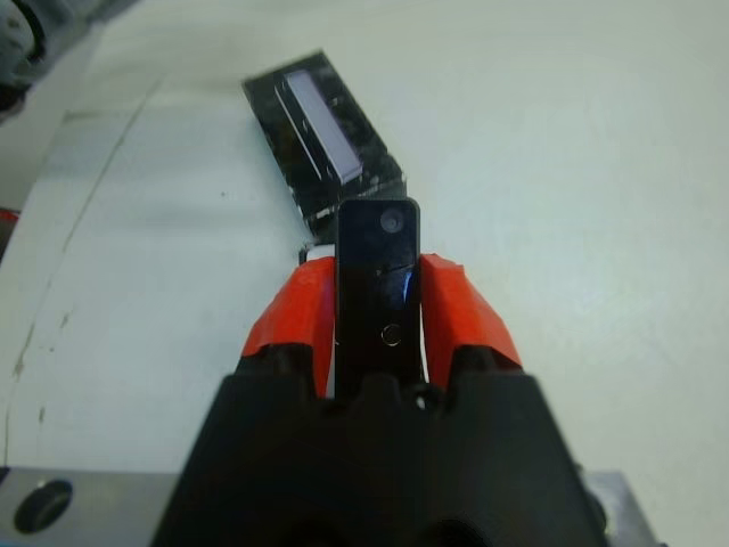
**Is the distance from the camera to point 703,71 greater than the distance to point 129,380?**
yes

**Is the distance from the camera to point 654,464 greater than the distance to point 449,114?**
no

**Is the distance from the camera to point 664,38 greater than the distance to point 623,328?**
yes

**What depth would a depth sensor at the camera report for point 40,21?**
The camera is 0.158 meters from point 40,21.

